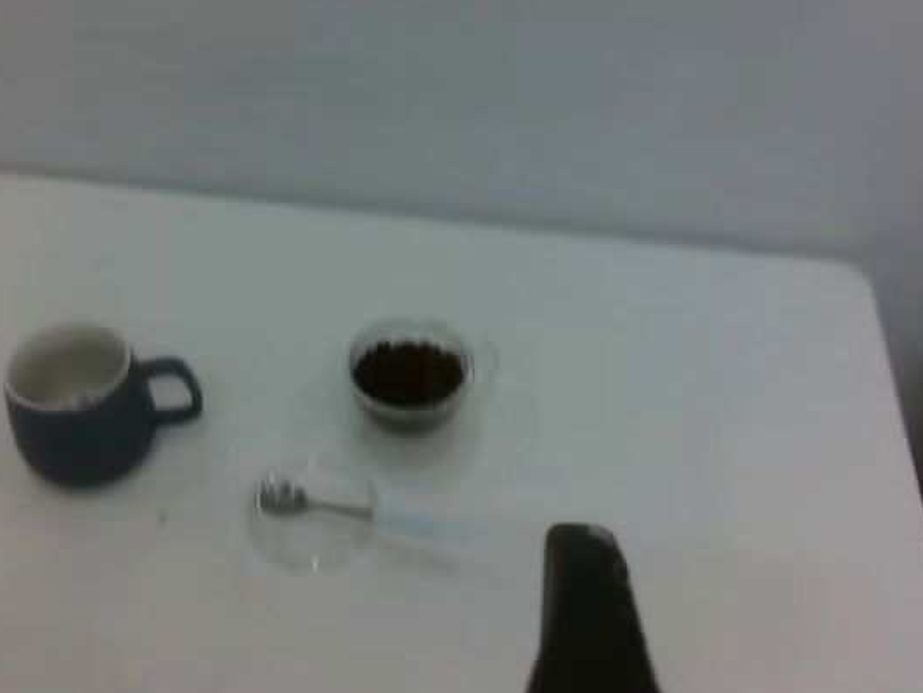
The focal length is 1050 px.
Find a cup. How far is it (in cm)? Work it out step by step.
Pixel: (83, 413)
Endpoints: (41, 331), (141, 457)
Apparent span = sqrt((141 - 41)^2 + (457 - 331)^2) = 161 px
Actual span: about 10.7 cm
Distance = focal length * actual span / apparent span = 1050 * 10.7 / 161 = 69.8 cm
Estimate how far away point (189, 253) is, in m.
0.872
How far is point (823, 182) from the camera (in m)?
0.839
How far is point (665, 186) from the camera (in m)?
0.864
